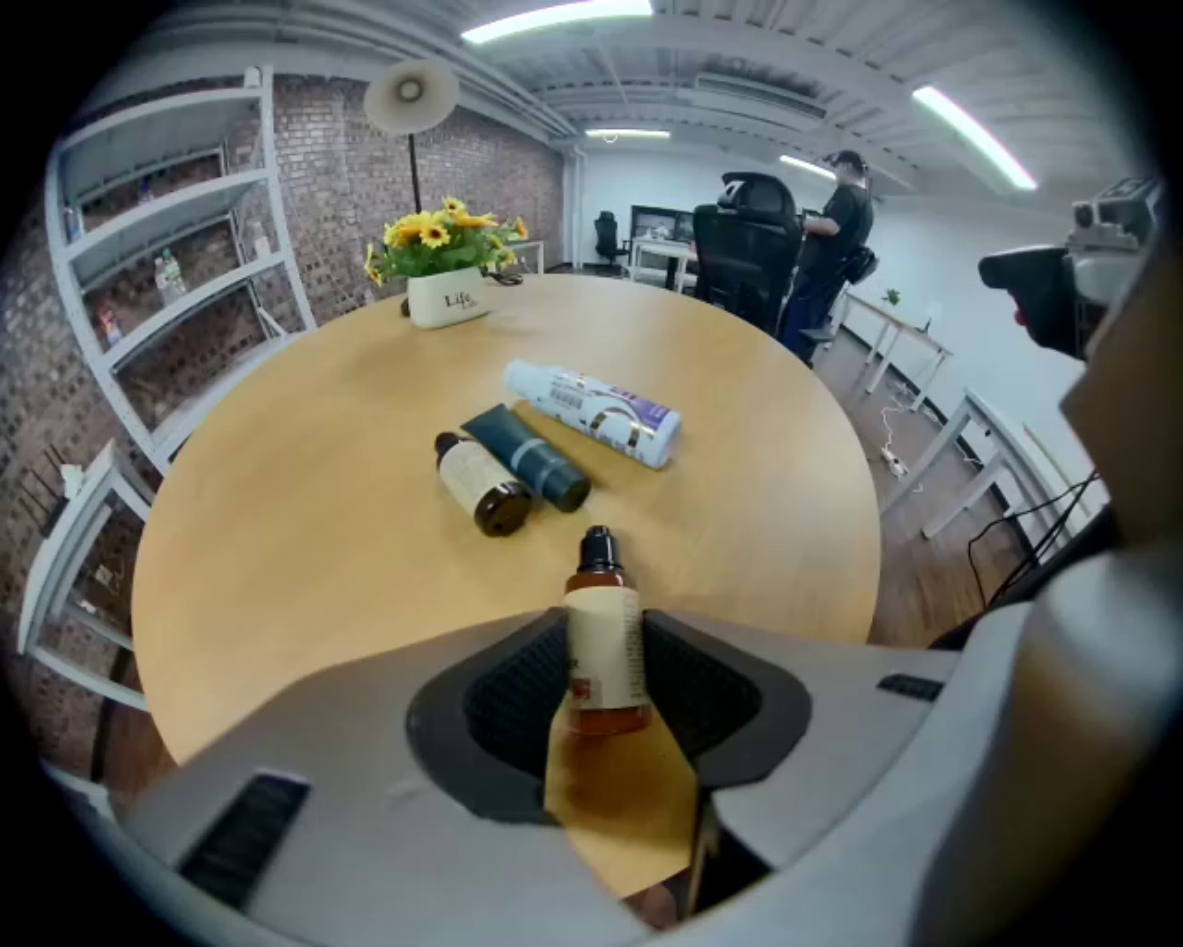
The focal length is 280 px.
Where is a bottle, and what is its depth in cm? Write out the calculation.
Location: (474, 478)
Opposite edges: (458, 501), (497, 462)
Size in pixels = sqrt((497 - 458)^2 + (501 - 462)^2) = 55 px
Real size ≈ 2.9 cm
Depth = focal length * real size / size in pixels = 280 * 2.9 / 55 = 14.8 cm
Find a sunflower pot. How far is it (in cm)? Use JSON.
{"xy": [446, 296], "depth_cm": 34.5}
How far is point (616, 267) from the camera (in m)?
4.791
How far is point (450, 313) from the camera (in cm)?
36.2
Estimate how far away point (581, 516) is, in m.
0.156
